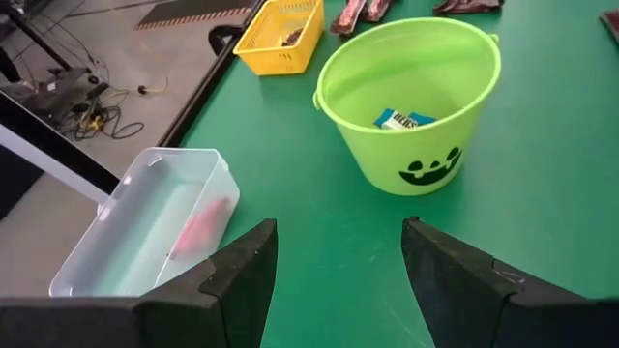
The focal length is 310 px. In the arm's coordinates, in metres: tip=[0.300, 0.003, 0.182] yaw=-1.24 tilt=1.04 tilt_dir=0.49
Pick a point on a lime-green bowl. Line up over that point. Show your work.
Lime-green bowl: at (411, 106)
Where the gripper would land: (385, 340)
Gap right in the image ≈ 0.065 m
Gap up in the image ≈ 0.236 m
Image right, in the arm's axes = (cos(yaw), sin(yaw)) = (cos(-1.24), sin(-1.24)) = (0.325, -0.946)
Image up, in the arm's axes = (-sin(yaw), cos(yaw)) = (0.946, 0.325)
Move = gap right × image right + gap up × image up = 0.065 × (0.325, -0.946) + 0.236 × (0.946, 0.325) = (0.244, 0.015) m
Goal = tip + move = (0.300, 0.003) + (0.244, 0.015) = (0.544, 0.018) m
Distance to move = √(0.244² + 0.015²) = 0.244 m
Lined up before the move (within 0.02 m)? 0.244 ≥ 0.02, so no
